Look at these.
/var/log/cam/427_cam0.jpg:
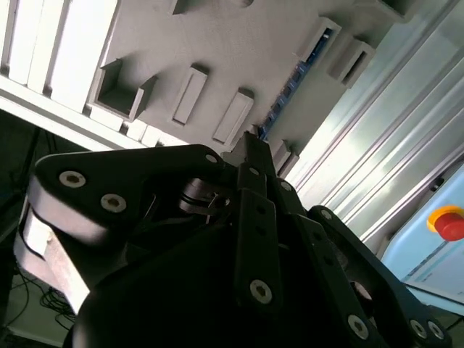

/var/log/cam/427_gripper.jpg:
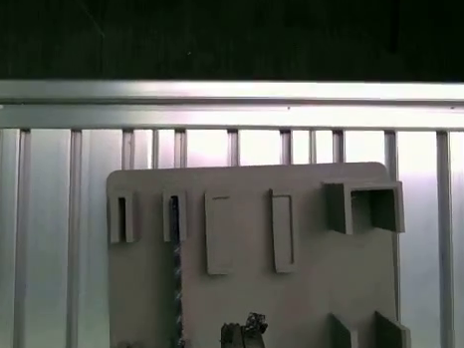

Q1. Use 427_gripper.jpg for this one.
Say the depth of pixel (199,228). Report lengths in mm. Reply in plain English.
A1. I'd estimate 288 millimetres.

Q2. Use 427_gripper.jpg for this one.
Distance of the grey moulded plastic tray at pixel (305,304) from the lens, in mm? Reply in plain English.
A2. 294 millimetres.

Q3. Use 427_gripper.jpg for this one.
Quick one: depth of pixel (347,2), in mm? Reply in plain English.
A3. 1111 millimetres from the camera.

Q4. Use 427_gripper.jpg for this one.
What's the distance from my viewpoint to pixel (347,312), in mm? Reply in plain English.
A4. Roughly 296 millimetres.

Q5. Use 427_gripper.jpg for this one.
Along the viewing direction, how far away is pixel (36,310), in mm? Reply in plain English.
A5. 287 millimetres or so.

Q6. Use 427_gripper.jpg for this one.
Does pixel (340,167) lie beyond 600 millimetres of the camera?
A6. No.

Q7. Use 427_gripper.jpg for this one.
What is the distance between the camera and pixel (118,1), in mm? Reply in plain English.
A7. I'd say 1078 millimetres.

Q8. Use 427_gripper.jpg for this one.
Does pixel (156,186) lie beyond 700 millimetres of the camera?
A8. No.

